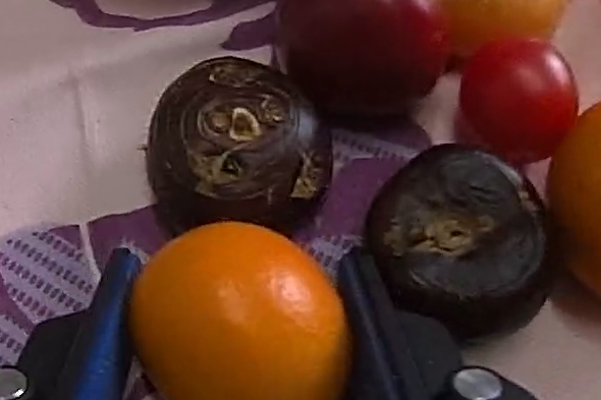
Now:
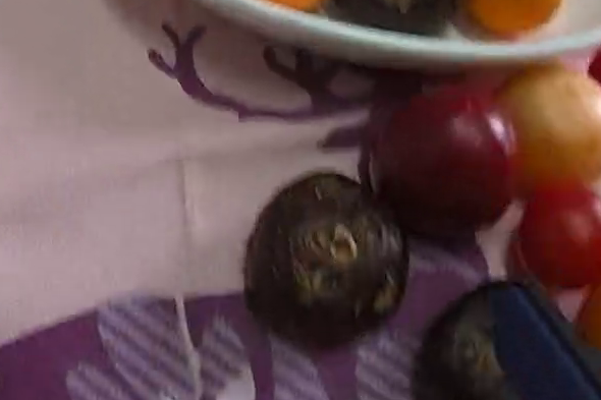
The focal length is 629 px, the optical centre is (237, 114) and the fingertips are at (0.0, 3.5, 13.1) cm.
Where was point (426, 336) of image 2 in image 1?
[364, 227]
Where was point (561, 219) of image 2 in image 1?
[507, 73]
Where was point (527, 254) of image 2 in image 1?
[472, 121]
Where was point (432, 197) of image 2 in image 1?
[350, 74]
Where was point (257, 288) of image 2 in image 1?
[160, 196]
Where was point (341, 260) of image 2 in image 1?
[242, 141]
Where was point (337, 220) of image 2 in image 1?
[235, 101]
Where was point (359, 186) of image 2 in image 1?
[262, 68]
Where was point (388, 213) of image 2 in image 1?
[301, 96]
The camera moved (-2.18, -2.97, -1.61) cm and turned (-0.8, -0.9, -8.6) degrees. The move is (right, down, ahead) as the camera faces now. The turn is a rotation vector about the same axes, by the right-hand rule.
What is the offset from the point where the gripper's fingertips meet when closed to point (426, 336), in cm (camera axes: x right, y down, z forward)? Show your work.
Same point in image 1: (364, 227)
Lens distortion: too large to triangulate
Depth ≈ 15.2 cm
Right of the camera ≈ 5.0 cm
Down from the camera ≈ 5.8 cm
Offset = (right, down, depth) − fingertips = (5.0, 5.8, 15.2) − (0.0, 3.5, 13.1) = (5.0, 2.3, 2.1) cm
Between the fingers? no
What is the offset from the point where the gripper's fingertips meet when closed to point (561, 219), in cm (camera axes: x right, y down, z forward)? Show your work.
Same point in image 1: (507, 73)
Lens distortion: too large to triangulate
Depth ≈ 15.1 cm
Right of the camera ≈ 8.7 cm
Down from the camera ≈ 2.8 cm
Offset = (right, down, depth) − fingertips = (8.7, 2.8, 15.1) − (0.0, 3.5, 13.1) = (8.7, -0.7, 2.0) cm
Between the fingers? no
